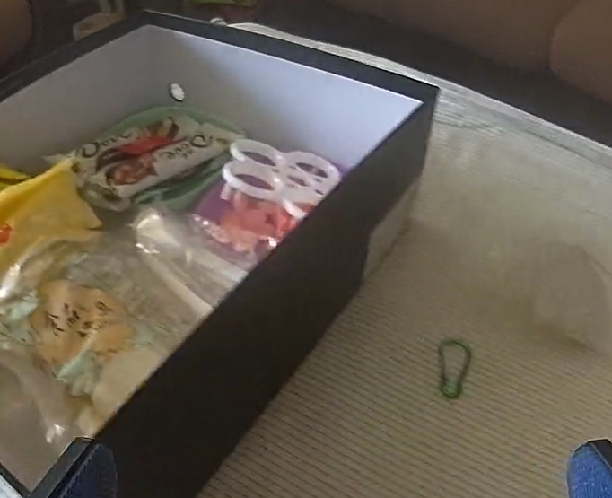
Is it the green carabiner near (455, 367) or point (74, 413) that's farther from the camera? Tell me briefly. The green carabiner near (455, 367), by depth.
How much distance separates the camera from point (225, 345) in centimetres? Tell me briefly. Roughly 22.8 cm.
closest to cam between point (407, 27) and point (536, 372)? Tell me briefly. Looks like point (536, 372).
Depth reading at point (372, 406) in centimetres? Tell me briefly. Around 31.3 cm.
